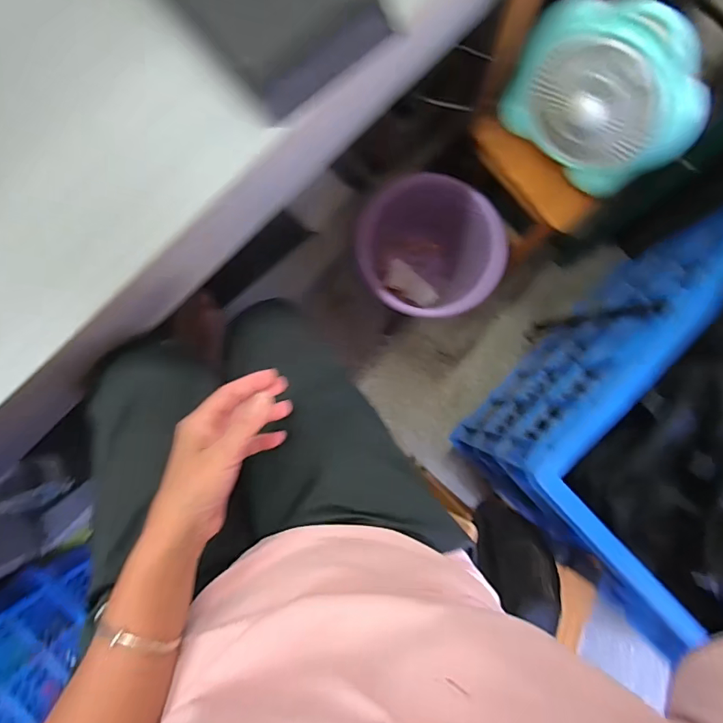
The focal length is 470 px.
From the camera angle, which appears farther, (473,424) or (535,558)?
(473,424)

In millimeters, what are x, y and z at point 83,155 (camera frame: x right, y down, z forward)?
(-248, -184, 414)

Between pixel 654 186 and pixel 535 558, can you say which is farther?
pixel 654 186

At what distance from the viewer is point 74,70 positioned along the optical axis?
41.1 centimetres

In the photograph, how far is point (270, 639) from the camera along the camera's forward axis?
33.7 cm

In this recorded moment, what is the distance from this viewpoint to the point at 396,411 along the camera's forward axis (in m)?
1.147

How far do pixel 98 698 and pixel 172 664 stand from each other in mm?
50

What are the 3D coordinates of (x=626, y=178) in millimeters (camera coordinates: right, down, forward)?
(397, -274, 681)

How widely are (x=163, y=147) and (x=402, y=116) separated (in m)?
0.556

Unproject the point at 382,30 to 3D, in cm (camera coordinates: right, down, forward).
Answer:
(2.0, -31.5, 43.2)

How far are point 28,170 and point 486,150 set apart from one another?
0.653 metres

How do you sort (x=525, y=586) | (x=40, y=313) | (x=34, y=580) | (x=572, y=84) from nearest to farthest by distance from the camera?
1. (x=40, y=313)
2. (x=572, y=84)
3. (x=525, y=586)
4. (x=34, y=580)

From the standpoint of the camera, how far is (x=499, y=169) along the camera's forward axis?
783 mm

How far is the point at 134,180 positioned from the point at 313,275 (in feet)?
1.899

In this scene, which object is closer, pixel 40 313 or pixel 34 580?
pixel 40 313

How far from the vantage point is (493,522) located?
707mm

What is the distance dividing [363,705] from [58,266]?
40.4 cm

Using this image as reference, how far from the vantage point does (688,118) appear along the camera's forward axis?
58.0 centimetres

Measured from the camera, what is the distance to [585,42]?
569mm

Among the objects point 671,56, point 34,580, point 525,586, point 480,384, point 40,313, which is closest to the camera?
point 40,313

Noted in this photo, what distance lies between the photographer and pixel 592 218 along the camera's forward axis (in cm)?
96.9

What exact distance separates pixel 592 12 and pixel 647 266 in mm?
482

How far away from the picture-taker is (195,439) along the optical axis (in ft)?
1.265
